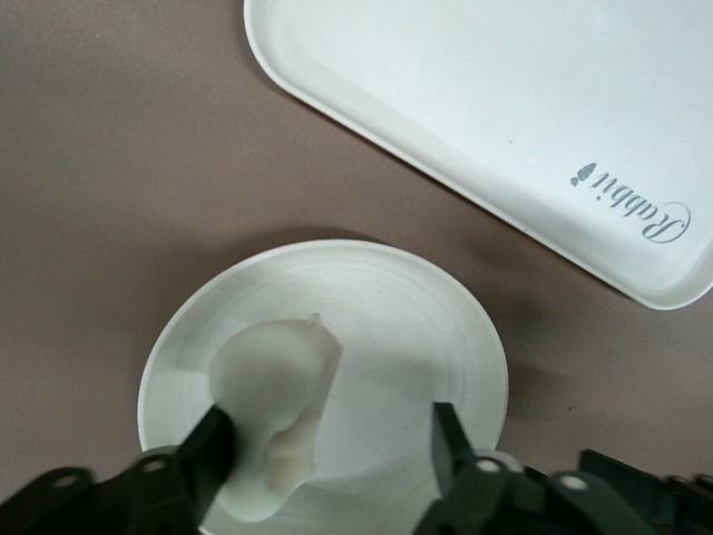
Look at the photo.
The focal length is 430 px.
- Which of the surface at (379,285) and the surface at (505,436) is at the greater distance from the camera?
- the surface at (505,436)
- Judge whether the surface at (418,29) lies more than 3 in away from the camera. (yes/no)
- yes
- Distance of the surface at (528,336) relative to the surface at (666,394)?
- ~4.7 in
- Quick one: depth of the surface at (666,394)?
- ~11.4 in
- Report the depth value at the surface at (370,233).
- ~9.0 in
